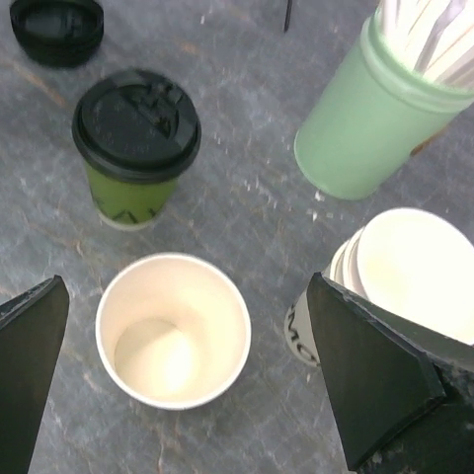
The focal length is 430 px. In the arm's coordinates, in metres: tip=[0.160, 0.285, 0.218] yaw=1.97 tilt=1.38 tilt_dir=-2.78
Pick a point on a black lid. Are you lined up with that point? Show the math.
Black lid: pixel (136, 133)
Where the gripper would land if lowered vertically: (137, 382)
Offset right in the picture: about -0.020 m
Offset up in the picture: about 0.141 m
Picture right, in the arm's axes = (cos(yaw), sin(yaw)) = (cos(1.97), sin(1.97)) = (-0.389, 0.921)
Picture up, in the arm's axes = (-sin(yaw), cos(yaw)) = (-0.921, -0.389)
Move = offset right * picture right + offset up * picture up = -0.020 * (-0.389, 0.921) + 0.141 * (-0.921, -0.389) = (-0.122, -0.073) m
Goal = tip + move = (0.160, 0.285) + (-0.122, -0.073) = (0.038, 0.212) m
Length of the move = sqrt((-0.122)^2 + (-0.073)^2) = 0.142 m
Lined up (within 0.02 m)? 0.142 >= 0.02, so no
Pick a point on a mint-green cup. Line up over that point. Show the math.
Mint-green cup: pixel (380, 111)
Where the gripper would land if lowered vertically: (137, 382)
Offset right in the picture: about 0.176 m
Offset up in the picture: about 0.201 m
Picture right, in the arm's axes = (cos(yaw), sin(yaw)) = (cos(1.97), sin(1.97)) = (-0.389, 0.921)
Picture up, in the arm's axes = (-sin(yaw), cos(yaw)) = (-0.921, -0.389)
Move = offset right * picture right + offset up * picture up = 0.176 * (-0.389, 0.921) + 0.201 * (-0.921, -0.389) = (-0.254, 0.084) m
Goal = tip + move = (0.160, 0.285) + (-0.254, 0.084) = (-0.094, 0.369) m
Length of the move = sqrt((-0.254)^2 + 0.084^2) = 0.268 m
Already lined up (within 0.02 m)? 0.268 >= 0.02, so no
